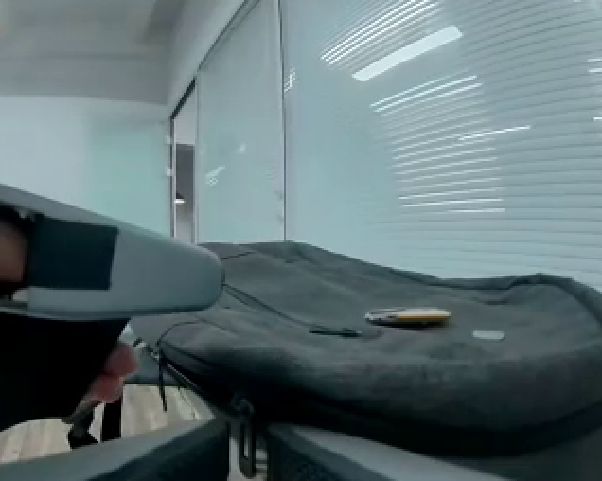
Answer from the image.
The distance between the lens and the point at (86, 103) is 228.7 cm.
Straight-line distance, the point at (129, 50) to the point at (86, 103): 81.8 cm.
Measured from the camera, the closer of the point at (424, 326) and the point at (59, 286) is the point at (59, 286).
